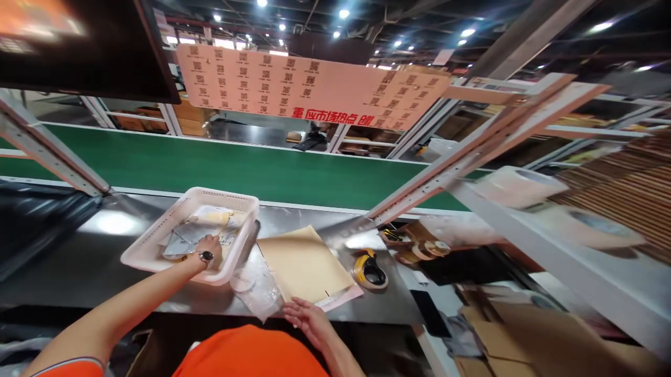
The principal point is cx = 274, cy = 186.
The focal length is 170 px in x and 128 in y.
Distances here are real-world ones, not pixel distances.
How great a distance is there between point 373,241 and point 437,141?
7.675 ft

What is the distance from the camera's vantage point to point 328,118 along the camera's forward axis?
0.449 meters

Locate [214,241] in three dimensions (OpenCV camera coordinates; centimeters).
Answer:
(-21.2, 25.4, 58.0)

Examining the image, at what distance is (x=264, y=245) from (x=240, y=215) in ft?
0.675

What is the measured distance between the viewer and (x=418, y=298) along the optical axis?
704 mm

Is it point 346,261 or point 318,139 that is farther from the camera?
point 318,139

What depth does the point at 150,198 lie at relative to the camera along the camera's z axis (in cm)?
114.2

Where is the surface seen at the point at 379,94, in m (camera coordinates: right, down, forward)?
(0.249, -0.292, 0.393)

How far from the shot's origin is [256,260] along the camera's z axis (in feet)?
2.225

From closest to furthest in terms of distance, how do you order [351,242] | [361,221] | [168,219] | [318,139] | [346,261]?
[168,219] → [346,261] → [351,242] → [361,221] → [318,139]

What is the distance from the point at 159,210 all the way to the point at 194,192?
333mm

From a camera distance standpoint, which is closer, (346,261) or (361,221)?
(346,261)

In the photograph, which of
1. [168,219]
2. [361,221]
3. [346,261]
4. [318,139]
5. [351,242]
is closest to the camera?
[168,219]

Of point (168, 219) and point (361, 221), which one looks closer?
point (168, 219)

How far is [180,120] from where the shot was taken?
4.875 ft

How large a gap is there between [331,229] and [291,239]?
0.935ft

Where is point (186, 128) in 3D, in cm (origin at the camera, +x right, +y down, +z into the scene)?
(-84.3, -73.7, 157.1)

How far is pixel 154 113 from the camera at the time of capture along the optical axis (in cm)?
166.8

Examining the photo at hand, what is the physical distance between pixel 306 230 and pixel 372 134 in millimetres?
1609

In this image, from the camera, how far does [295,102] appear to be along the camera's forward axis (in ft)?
1.372

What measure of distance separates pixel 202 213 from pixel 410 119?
0.860m

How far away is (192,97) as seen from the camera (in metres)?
0.419

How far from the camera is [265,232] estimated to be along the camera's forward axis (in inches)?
30.99
